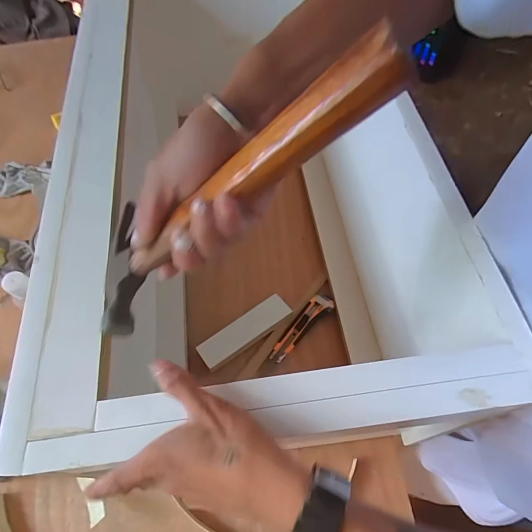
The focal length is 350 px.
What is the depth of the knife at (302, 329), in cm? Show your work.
Edge pixels: (329, 297), (270, 358)
Physical size across the line of sight ≈ 14.7 cm
Size in the image = √((329 - 270)² + (358 - 297)²) = 85 px
Depth = focal length · physical size / size in the image = 350 · 14.7 / 85 = 60.5 cm
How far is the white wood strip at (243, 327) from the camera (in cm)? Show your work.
Edge pixels: (202, 360), (286, 304)
Physical size across the line of sight ≈ 17.5 cm
Size in the image = √((286 - 202)² + (360 - 304)²) = 101 px
Depth = focal length · physical size / size in the image = 350 · 17.5 / 101 = 60.6 cm
